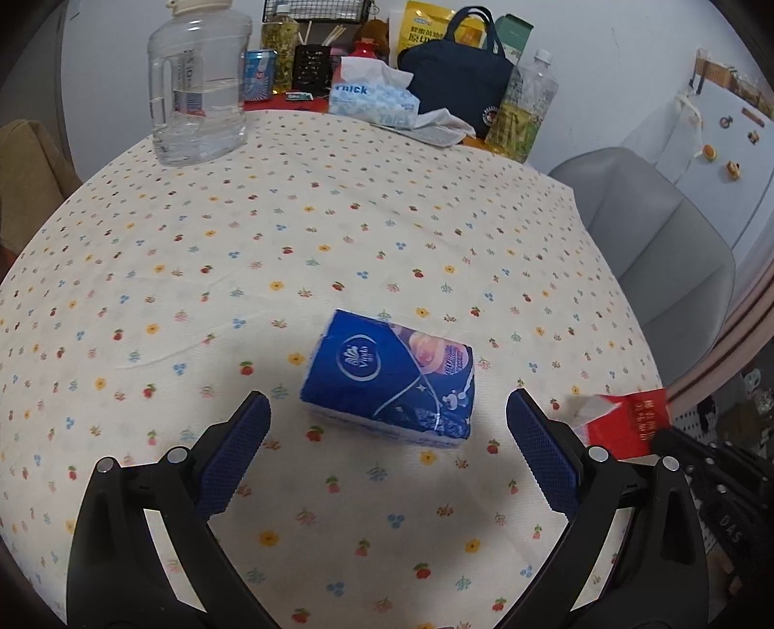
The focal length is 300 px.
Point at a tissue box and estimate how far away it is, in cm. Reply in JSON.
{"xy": [373, 95], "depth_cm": 37.1}
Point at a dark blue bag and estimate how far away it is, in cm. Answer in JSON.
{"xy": [460, 73], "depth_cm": 40.7}
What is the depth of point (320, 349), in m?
0.133
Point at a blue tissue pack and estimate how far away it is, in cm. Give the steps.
Location: (390, 382)
Edge pixels: (313, 357), (473, 403)
Apparent span = √((473 - 313)² + (403 - 357)²) = 166 px
Real span ≈ 7.3 cm
Depth = focal length · real span / apparent span = 300 · 7.3 / 166 = 13.2 cm
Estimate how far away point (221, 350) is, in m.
0.136
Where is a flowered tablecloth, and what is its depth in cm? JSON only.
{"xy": [339, 232], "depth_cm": 21.3}
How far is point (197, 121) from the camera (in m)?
0.221
